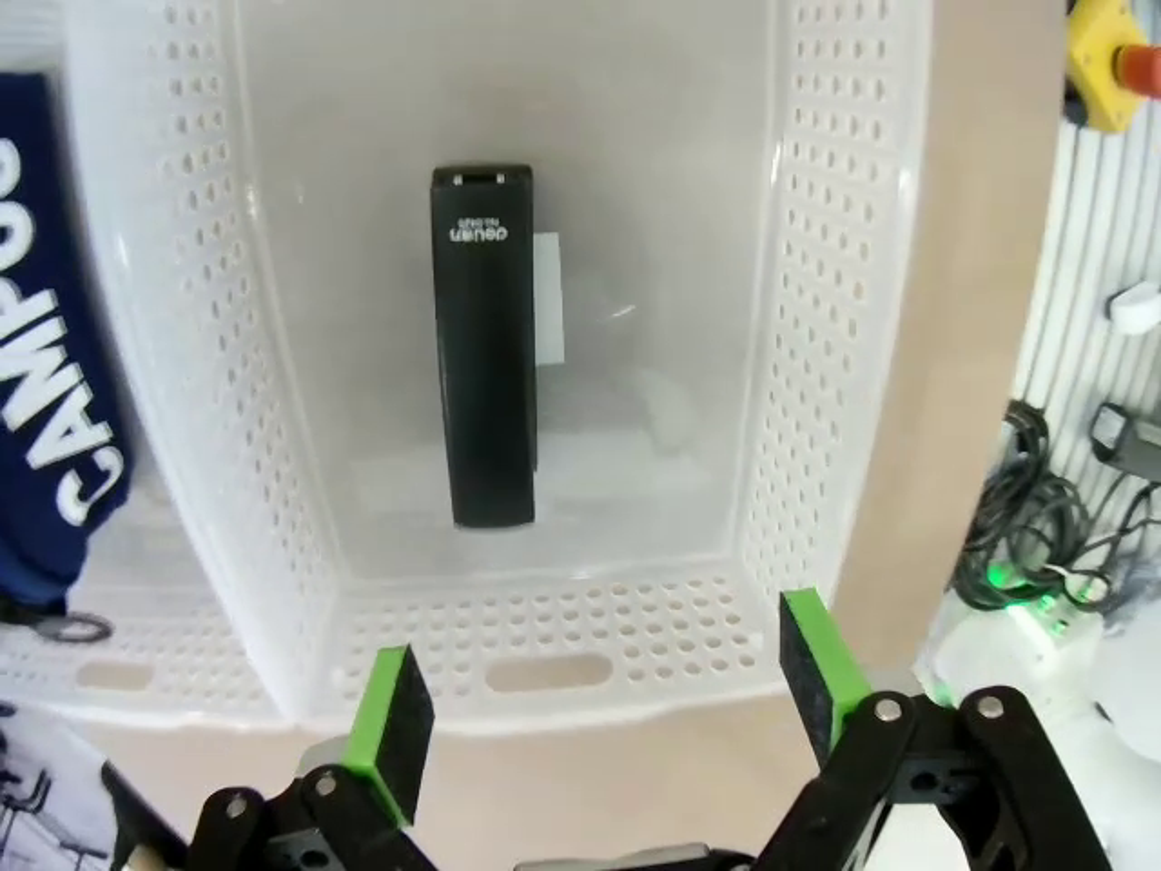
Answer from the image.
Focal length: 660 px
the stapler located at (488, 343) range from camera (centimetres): 19.4
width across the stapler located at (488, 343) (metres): 0.029
